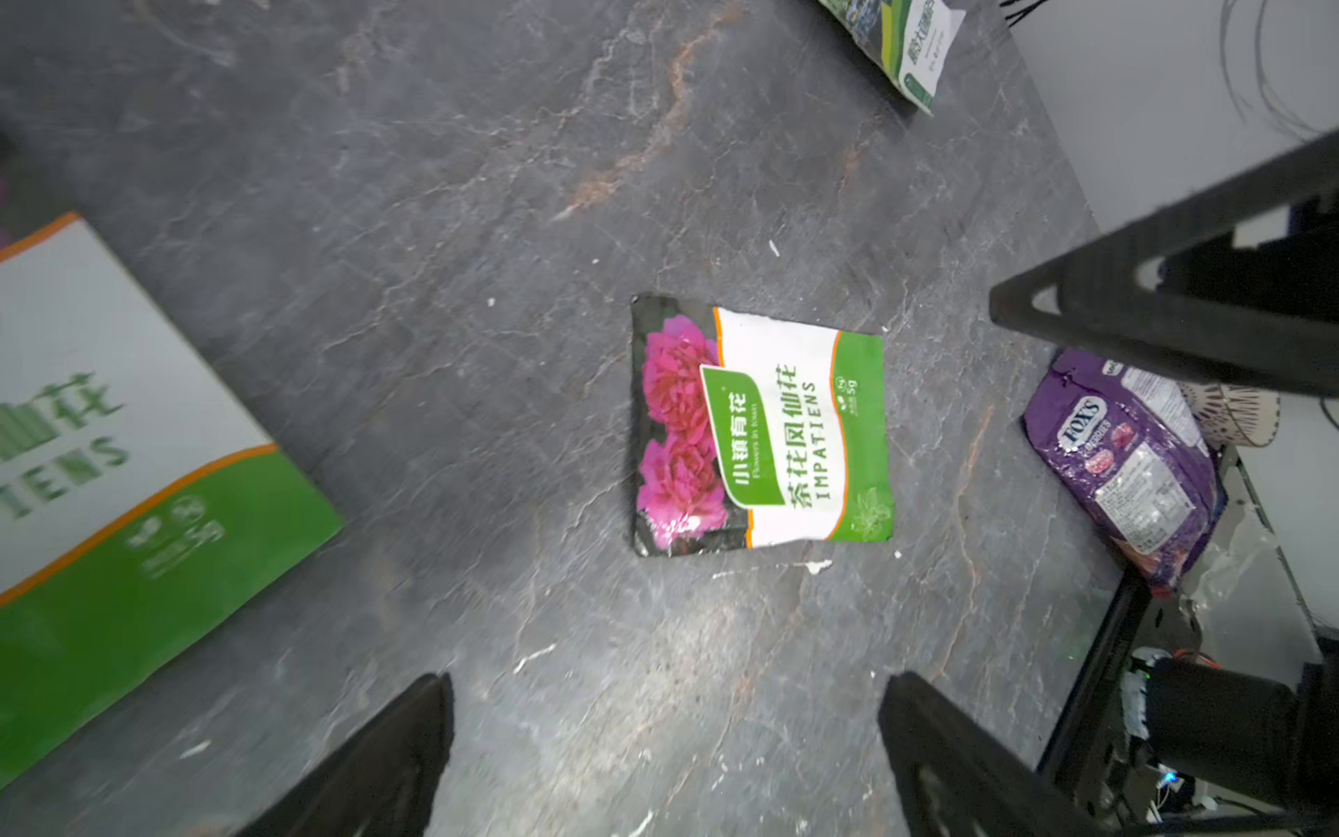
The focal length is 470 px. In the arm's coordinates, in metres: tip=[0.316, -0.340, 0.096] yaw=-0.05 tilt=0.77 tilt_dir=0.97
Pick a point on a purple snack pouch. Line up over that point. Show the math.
Purple snack pouch: at (1113, 431)
Going straight down, the gripper lands at: (557, 607)
Error right in the image ≈ 0.364 m
Error up in the image ≈ 0.079 m
Image right, in the arm's axes = (cos(yaw), sin(yaw)) = (cos(-0.05), sin(-0.05)) = (0.999, -0.050)
Image up, in the arm's axes = (-sin(yaw), cos(yaw)) = (0.050, 0.999)
Move = error right × image right + error up × image up = 0.364 × (0.999, -0.050) + 0.079 × (0.050, 0.999) = (0.368, 0.061) m
Target = tip + move = (0.316, -0.340) + (0.368, 0.061) = (0.684, -0.279) m
Length of the move = √(0.368² + 0.061²) = 0.373 m
Lined up before moving (within 0.02 m)? 0.373 ≥ 0.02, so no
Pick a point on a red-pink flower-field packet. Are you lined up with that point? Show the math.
Red-pink flower-field packet: at (760, 446)
Going straight down, the gripper lands at: (557, 607)
Error right in the image ≈ 0.089 m
Error up in the image ≈ 0.060 m
Image right, in the arm's axes = (cos(yaw), sin(yaw)) = (cos(-0.05), sin(-0.05)) = (0.999, -0.050)
Image up, in the arm's axes = (-sin(yaw), cos(yaw)) = (0.050, 0.999)
Move = error right × image right + error up × image up = 0.089 × (0.999, -0.050) + 0.060 × (0.050, 0.999) = (0.092, 0.055) m
Target = tip + move = (0.316, -0.340) + (0.092, 0.055) = (0.408, -0.285) m
Length of the move = √(0.092² + 0.055²) = 0.107 m
Lined up (within 0.02 m)? 0.107 ≥ 0.02, so no
